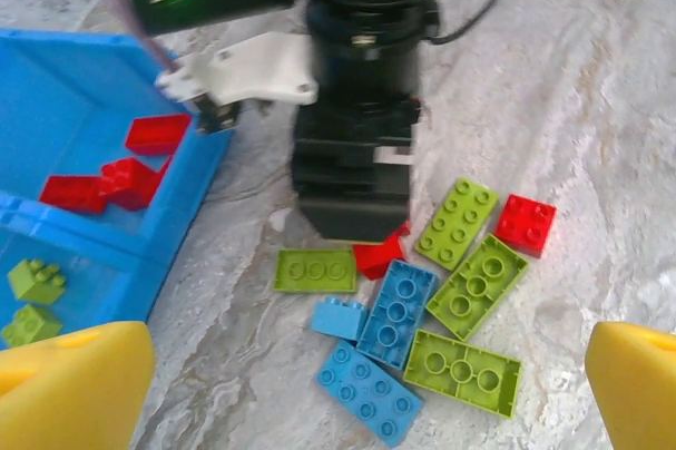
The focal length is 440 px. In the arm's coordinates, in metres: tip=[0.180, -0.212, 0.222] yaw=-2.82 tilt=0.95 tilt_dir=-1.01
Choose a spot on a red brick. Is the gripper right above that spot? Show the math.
Red brick: at (382, 254)
Where the gripper would land: (469, 383)
Gap right in the picture ≈ -0.047 m
Gap up in the picture ≈ 0.079 m
Picture right, in the arm's axes = (cos(yaw), sin(yaw)) = (cos(-2.82), sin(-2.82)) = (-0.949, -0.316)
Picture up, in the arm's axes = (-sin(yaw), cos(yaw)) = (0.316, -0.949)
Move = gap right * picture right + gap up * picture up = -0.047 * (-0.949, -0.316) + 0.079 * (0.316, -0.949) = (0.070, -0.060) m
New position = tip + move = (0.180, -0.212) + (0.070, -0.060) = (0.250, -0.272) m
Length of the move = sqrt(0.070^2 + (-0.060)^2) = 0.092 m
Lined up (within 0.02 m)? 0.092 >= 0.02, so no
